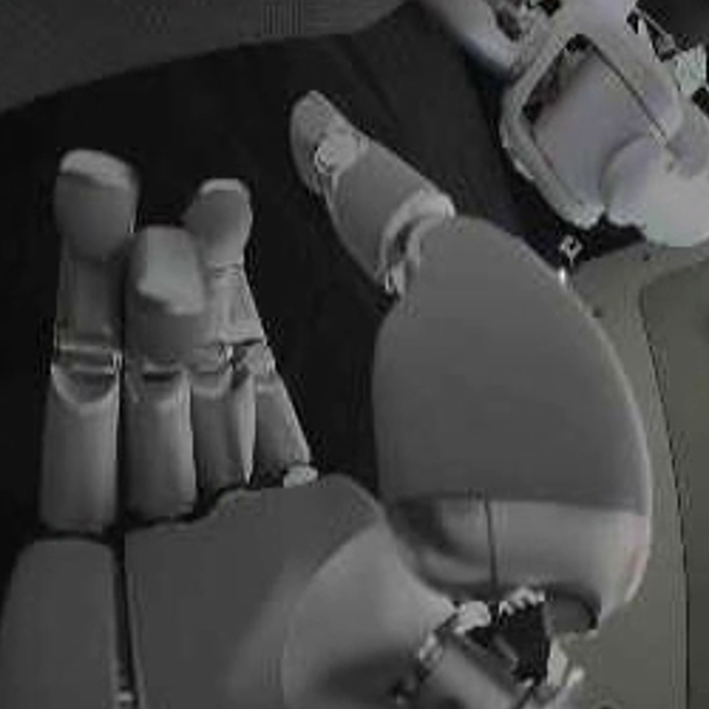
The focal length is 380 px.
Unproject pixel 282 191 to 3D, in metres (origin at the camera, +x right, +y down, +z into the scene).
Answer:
(-0.155, -0.281, 0.779)

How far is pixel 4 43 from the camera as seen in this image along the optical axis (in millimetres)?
130

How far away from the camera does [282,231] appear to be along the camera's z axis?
0.781m

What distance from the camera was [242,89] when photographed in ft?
2.221

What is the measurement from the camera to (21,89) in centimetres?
17.6

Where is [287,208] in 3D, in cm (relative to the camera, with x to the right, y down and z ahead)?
(-14.4, -25.4, 79.3)

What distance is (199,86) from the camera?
1.960 feet

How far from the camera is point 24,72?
16.4 cm

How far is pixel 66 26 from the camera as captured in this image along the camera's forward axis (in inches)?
6.36

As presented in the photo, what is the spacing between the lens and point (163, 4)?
216 mm

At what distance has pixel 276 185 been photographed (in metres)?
0.768
